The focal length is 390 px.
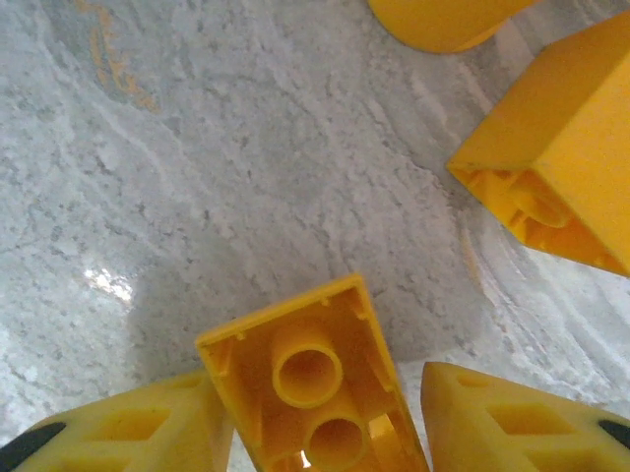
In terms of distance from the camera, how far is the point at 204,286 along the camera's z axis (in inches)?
3.49

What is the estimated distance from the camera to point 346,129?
0.087m

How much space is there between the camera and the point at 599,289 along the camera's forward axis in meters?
0.106

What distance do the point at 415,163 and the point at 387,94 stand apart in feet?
0.056

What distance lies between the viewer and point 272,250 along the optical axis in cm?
9.0

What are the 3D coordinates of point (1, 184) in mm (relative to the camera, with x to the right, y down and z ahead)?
(-65, -11, 78)

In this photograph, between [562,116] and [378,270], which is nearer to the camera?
[562,116]

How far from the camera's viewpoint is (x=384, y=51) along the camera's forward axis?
0.086 meters

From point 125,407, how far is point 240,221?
4.3 centimetres

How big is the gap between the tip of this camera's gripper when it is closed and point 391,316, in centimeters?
2.3

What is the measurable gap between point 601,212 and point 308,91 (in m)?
0.061

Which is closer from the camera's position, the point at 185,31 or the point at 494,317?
the point at 185,31

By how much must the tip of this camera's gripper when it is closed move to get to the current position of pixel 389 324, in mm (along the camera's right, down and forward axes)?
(16, -13, 5)

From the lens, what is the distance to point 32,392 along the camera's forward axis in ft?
0.285

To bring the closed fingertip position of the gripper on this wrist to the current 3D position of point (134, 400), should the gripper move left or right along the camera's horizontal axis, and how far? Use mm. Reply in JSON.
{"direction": "left", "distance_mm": 36}

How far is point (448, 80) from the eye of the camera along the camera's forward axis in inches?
3.50

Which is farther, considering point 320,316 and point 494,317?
point 494,317

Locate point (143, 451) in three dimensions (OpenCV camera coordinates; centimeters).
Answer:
(-2.6, 3.1, 5.6)

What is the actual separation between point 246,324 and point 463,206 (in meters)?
0.059

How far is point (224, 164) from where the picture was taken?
0.085 meters

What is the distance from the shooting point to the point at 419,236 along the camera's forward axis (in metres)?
0.095

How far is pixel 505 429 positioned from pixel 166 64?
97 mm

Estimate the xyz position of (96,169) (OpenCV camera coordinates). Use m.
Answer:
(-0.047, -0.014, 0.081)
